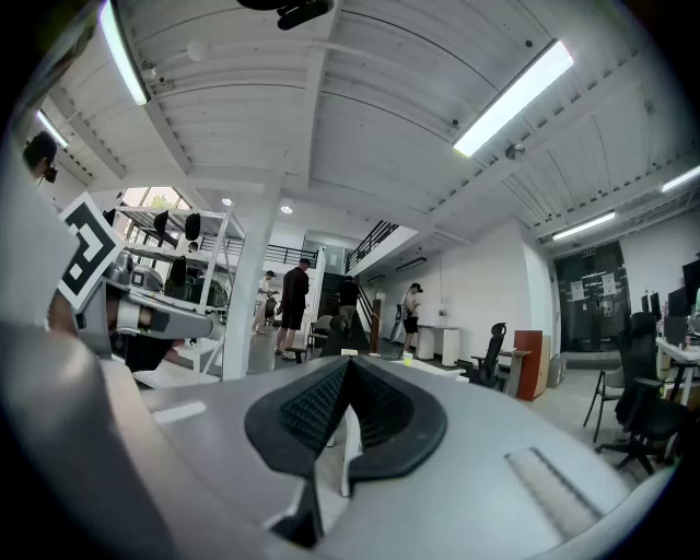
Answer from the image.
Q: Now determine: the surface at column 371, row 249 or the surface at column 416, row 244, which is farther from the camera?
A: The surface at column 371, row 249.
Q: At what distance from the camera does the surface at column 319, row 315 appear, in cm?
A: I'd say 373 centimeters.
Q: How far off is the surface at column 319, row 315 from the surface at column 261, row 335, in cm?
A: 181 centimeters or so.
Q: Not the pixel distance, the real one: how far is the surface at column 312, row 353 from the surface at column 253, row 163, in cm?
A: It's about 330 centimeters.
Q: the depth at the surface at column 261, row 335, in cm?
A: Estimated at 393 centimeters.
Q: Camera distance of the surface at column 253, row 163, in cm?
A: About 176 centimeters from the camera.
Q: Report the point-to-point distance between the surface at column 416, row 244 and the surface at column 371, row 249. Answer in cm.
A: Looks like 182 centimeters.
